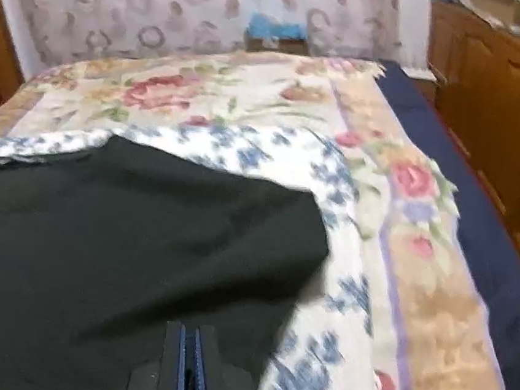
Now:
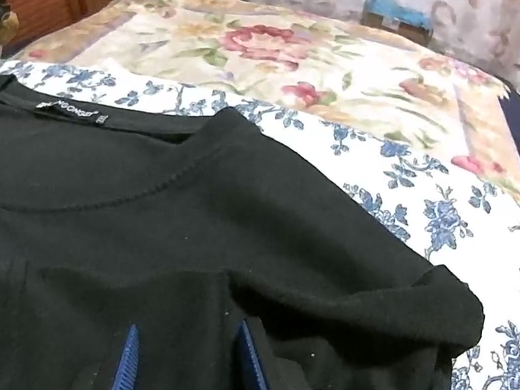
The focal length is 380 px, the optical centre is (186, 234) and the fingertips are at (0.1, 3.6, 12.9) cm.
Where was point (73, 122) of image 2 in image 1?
[25, 166]
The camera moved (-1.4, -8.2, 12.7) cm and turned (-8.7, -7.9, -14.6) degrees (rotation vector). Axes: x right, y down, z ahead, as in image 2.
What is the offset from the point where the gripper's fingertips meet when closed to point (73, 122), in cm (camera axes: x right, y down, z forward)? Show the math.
Match in image 1: (25, 166)
Lens distortion: too large to triangulate
Depth ~ 21.4 cm
Right of the camera ~ -6.7 cm
Down from the camera ~ -6.7 cm
From the fingertips = (right, down, depth) - fingertips = (-6.7, -6.7, 21.4) - (0.1, 3.6, 12.9) = (-6.8, -10.3, 8.5) cm
Would closing now pinch that exact spot? no
